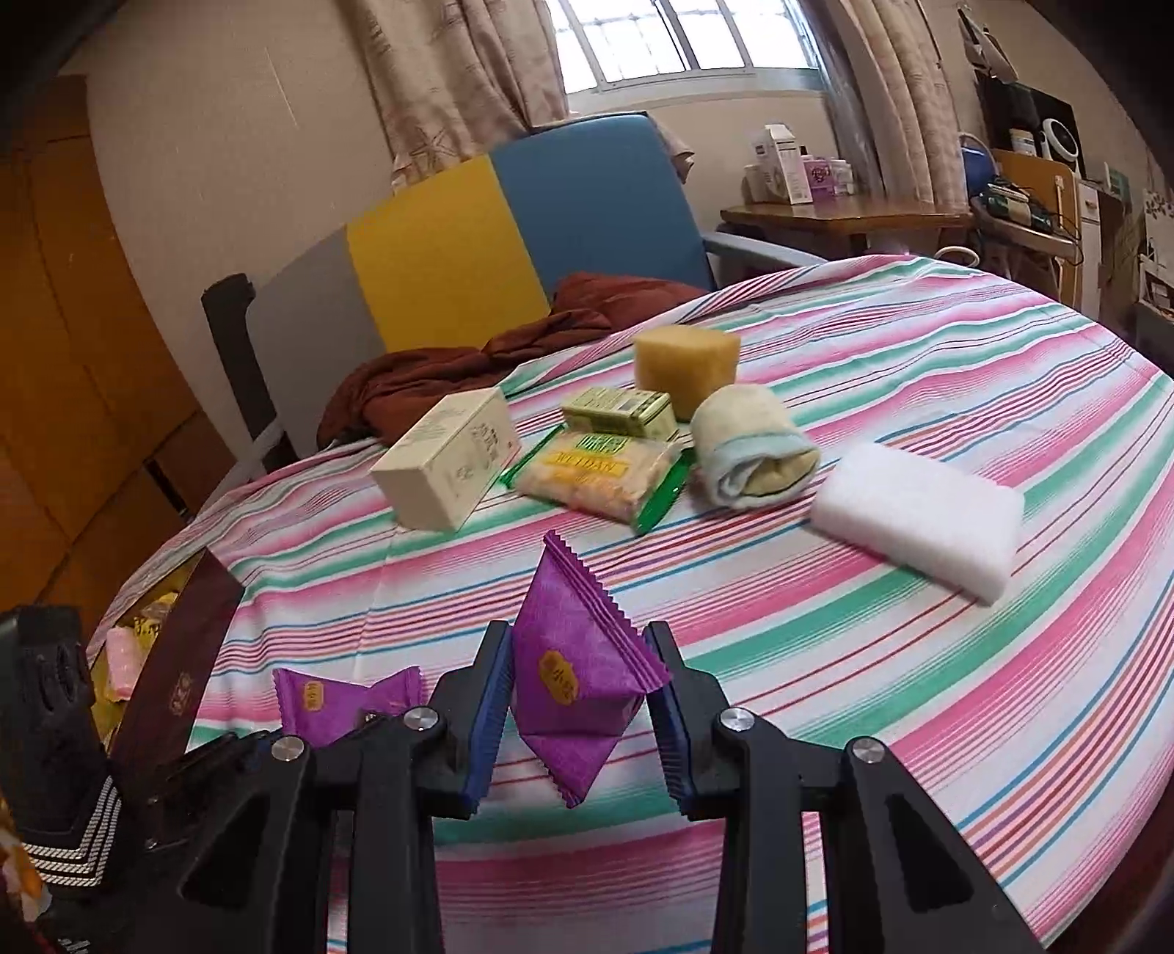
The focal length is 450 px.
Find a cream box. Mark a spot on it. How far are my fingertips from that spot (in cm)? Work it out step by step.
Where the fingertips would meet: pixel (579, 636), depth: about 12.9 cm
Cream box: pixel (448, 463), depth: about 26.7 cm
Forward = object depth - fingertip depth = 26.7 - 12.9 = 13.8 cm
Right of the fingertips: about -7.9 cm
Down from the fingertips: about -6.6 cm
Straight-line distance = sqrt(forward^2 + right^2 + down^2) = sqrt(13.8^2 + (-7.9)^2 + (-6.6)^2) = 17.2 cm
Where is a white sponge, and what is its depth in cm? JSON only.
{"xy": [925, 522], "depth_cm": 14.1}
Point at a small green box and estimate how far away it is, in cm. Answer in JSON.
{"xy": [621, 412], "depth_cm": 26.7}
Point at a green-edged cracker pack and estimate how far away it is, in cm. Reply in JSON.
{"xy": [595, 470], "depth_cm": 24.7}
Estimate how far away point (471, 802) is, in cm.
6.5
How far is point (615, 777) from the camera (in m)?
0.132
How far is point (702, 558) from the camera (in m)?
0.198
